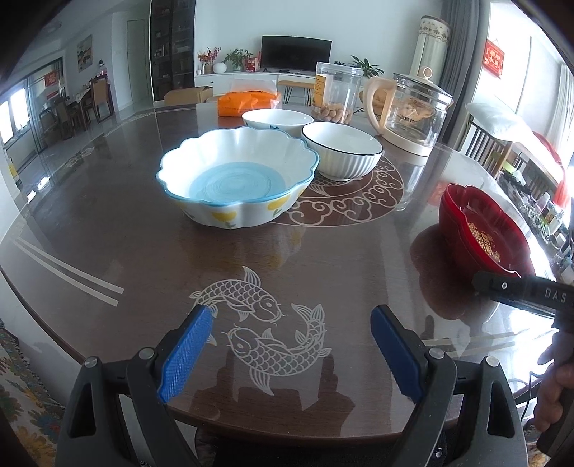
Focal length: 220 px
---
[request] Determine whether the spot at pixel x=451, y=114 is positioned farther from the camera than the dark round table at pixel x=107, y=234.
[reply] yes
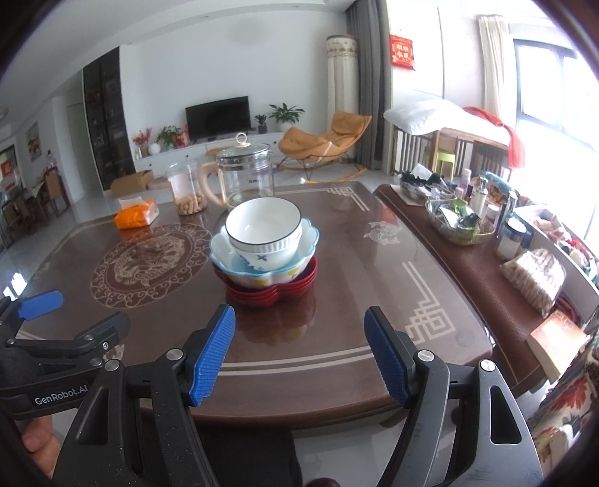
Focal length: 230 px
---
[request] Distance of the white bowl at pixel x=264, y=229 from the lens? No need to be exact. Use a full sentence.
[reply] Measured from the camera, the white bowl at pixel x=264, y=229 is 35cm away.
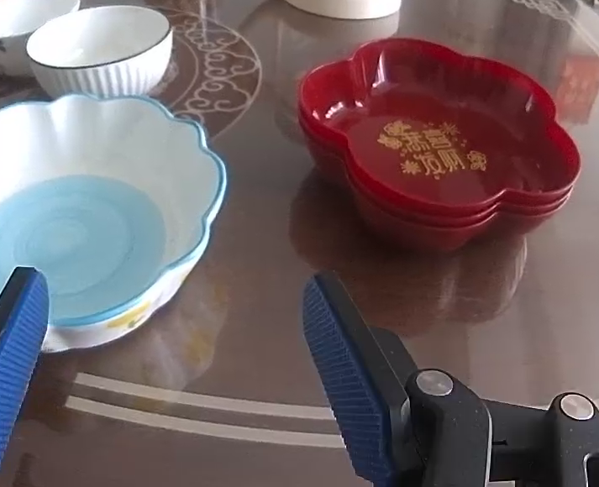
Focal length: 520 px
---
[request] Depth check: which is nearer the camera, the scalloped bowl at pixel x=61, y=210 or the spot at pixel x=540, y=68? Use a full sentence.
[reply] Looking at the scalloped bowl at pixel x=61, y=210 and the spot at pixel x=540, y=68, what sits nearer the lens is the scalloped bowl at pixel x=61, y=210.
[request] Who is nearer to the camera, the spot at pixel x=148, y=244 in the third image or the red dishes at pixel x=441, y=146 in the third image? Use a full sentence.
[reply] Of the spot at pixel x=148, y=244 in the third image and the red dishes at pixel x=441, y=146 in the third image, the one in front from the camera's view is the spot at pixel x=148, y=244 in the third image.
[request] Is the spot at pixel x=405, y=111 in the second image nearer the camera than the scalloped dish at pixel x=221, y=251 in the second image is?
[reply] no
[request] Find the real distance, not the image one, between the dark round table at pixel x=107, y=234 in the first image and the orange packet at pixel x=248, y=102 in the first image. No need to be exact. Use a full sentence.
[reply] The segment joining the dark round table at pixel x=107, y=234 in the first image and the orange packet at pixel x=248, y=102 in the first image has a length of 41cm.
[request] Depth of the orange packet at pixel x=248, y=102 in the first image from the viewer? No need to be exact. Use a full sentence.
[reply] The estimated depth of the orange packet at pixel x=248, y=102 in the first image from the camera is 43cm.
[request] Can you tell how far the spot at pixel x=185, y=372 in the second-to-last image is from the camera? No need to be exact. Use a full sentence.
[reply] The spot at pixel x=185, y=372 in the second-to-last image lies at roughly 7cm from the camera.
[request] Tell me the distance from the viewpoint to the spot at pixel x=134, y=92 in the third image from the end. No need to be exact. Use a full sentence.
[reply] The spot at pixel x=134, y=92 in the third image from the end has a depth from the camera of 252cm.
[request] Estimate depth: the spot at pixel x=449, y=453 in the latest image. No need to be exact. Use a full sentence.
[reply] Relative to the camera, the spot at pixel x=449, y=453 in the latest image sits at a depth of 7cm.
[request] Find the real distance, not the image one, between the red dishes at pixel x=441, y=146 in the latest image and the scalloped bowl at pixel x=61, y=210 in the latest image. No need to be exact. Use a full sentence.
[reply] The Euclidean distance from the red dishes at pixel x=441, y=146 in the latest image to the scalloped bowl at pixel x=61, y=210 in the latest image measures 24cm.
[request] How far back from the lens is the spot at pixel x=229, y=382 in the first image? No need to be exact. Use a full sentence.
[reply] The spot at pixel x=229, y=382 in the first image lies at roughly 13cm from the camera.
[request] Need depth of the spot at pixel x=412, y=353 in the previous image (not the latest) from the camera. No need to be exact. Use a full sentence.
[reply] In camera coordinates, the spot at pixel x=412, y=353 in the previous image (not the latest) has a depth of 8cm.
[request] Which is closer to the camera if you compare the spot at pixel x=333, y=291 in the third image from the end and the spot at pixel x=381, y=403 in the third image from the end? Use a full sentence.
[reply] Between the spot at pixel x=381, y=403 in the third image from the end and the spot at pixel x=333, y=291 in the third image from the end, the nearer to the camera turns out to be the spot at pixel x=381, y=403 in the third image from the end.
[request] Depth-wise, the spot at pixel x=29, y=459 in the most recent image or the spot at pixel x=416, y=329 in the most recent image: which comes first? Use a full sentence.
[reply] In the comparison between the spot at pixel x=29, y=459 in the most recent image and the spot at pixel x=416, y=329 in the most recent image, the closer to the camera is the spot at pixel x=29, y=459 in the most recent image.
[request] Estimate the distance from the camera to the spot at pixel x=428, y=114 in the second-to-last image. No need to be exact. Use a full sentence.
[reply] The distance from the camera to the spot at pixel x=428, y=114 in the second-to-last image is 133cm.
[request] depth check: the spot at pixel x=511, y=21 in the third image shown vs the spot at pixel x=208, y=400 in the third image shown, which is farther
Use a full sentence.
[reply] Comparing the spot at pixel x=208, y=400 in the third image shown and the spot at pixel x=511, y=21 in the third image shown, the more distant object is the spot at pixel x=511, y=21 in the third image shown.
